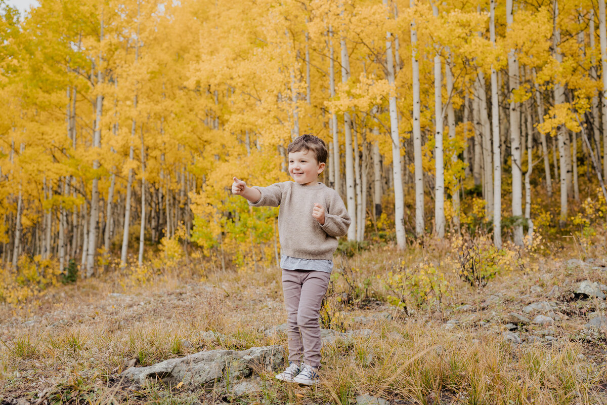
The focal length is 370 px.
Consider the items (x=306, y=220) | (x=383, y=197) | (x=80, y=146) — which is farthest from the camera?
(x=383, y=197)

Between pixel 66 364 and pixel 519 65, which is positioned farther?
pixel 519 65

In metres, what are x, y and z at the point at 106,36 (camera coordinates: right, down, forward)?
(-6.79, -5.71, 12.80)

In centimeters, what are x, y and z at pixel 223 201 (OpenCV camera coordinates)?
(-258, -2, 1200)

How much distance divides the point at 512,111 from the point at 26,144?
53.7ft

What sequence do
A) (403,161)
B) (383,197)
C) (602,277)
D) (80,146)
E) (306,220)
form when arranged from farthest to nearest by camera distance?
(383,197), (403,161), (80,146), (602,277), (306,220)

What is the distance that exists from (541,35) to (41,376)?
9884 mm

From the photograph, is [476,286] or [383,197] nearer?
[476,286]

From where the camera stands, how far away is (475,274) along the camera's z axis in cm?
479

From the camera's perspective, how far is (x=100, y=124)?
1192cm

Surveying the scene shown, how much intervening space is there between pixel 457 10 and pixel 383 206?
10.1m

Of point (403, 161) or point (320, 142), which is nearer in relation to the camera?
point (320, 142)

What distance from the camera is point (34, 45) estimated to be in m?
10.5

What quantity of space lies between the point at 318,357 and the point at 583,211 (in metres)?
12.0

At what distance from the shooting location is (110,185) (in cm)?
1553

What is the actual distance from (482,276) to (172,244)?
8.60m

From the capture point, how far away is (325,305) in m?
3.44

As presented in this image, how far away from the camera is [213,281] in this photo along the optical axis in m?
6.79

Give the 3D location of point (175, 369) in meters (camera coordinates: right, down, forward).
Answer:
(-0.82, 1.06, 2.37)

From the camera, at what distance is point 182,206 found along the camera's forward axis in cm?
1800

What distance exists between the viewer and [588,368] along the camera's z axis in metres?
2.35

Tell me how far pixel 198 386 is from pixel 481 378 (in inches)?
64.0

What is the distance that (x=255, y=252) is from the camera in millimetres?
9516
